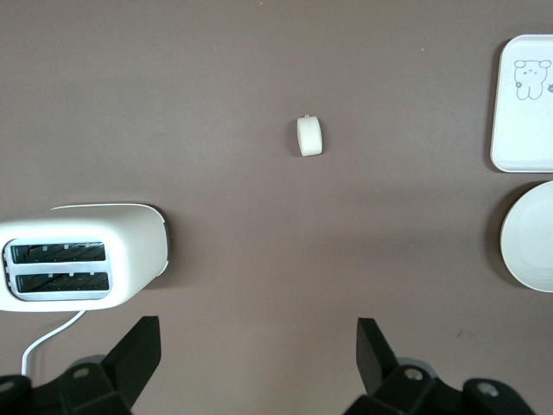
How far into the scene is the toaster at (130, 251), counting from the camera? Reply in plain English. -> 0.454 m from the camera.
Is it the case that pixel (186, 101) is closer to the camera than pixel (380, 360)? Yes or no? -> No
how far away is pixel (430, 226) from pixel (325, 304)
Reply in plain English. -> ~0.236 m
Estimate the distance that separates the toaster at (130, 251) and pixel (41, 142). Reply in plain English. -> About 0.300 m apart.
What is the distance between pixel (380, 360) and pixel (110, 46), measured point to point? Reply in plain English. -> About 0.630 m apart.
